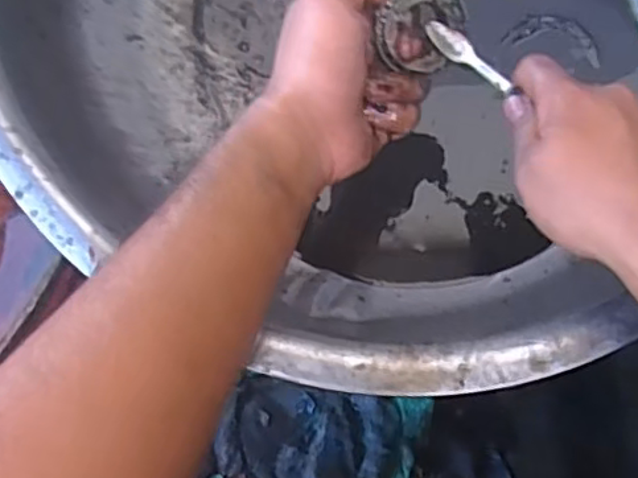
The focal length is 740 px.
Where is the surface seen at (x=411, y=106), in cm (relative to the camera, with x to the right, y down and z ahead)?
(5.6, -7.9, 44.4)

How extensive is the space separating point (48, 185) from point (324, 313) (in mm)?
181

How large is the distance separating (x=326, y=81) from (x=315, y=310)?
0.528ft

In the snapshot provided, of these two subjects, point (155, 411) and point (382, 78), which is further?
point (382, 78)

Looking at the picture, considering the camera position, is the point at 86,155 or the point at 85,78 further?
the point at 85,78

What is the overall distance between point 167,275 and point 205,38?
0.300 metres

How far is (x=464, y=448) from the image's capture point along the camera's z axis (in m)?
0.487

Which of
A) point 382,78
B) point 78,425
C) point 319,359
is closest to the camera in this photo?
point 78,425

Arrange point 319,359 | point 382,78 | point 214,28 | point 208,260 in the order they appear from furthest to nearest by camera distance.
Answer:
1. point 214,28
2. point 382,78
3. point 319,359
4. point 208,260

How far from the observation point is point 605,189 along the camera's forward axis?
1.100 feet

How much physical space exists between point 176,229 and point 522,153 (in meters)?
0.175

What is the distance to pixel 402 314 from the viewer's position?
487 mm

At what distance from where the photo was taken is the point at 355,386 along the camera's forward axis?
1.239 feet

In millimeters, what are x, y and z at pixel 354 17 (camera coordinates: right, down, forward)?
(19, -113, 385)

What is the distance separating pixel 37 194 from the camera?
402 mm

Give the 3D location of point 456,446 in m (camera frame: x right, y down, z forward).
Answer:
(0.092, 0.139, 0.487)

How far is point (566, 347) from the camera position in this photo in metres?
0.379

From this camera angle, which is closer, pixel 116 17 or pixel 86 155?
pixel 86 155

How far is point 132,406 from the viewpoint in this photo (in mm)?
296

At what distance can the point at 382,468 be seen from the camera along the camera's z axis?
0.472m

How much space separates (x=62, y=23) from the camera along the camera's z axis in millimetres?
521

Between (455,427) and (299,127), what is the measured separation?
0.780ft
